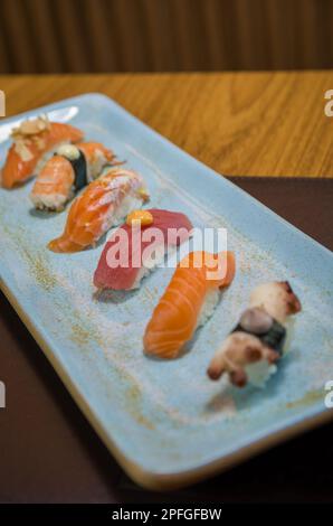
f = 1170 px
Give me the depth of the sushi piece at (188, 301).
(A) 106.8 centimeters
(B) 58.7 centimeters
B
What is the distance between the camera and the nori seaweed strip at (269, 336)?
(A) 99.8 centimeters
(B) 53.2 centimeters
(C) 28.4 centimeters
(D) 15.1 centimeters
B
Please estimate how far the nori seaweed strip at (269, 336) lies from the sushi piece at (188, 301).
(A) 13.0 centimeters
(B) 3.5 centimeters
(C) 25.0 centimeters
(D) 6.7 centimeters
D
